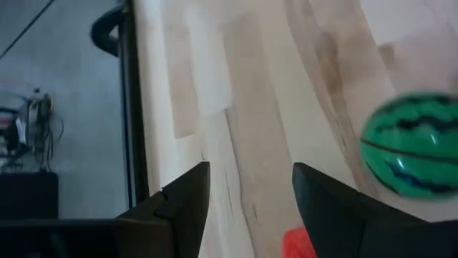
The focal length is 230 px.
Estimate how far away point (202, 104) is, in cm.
26.4
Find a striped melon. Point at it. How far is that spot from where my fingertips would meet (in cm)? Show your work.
Where the fingertips would meet: at (252, 171), depth ≈ 11.0 cm
Striped melon: at (411, 155), depth ≈ 12.2 cm
Ahead = object depth − fingertip depth = 12.2 − 11.0 = 1.2 cm
Right of the fingertips ≈ 8.6 cm
Down from the fingertips ≈ -0.6 cm
Straight-line distance = √(ahead² + right² + down²) = √(1.2² + 8.6² + (-0.6)²) = 8.7 cm
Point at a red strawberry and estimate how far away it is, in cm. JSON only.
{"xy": [300, 243], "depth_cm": 16.1}
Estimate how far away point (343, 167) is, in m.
0.18
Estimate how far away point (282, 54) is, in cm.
22.2
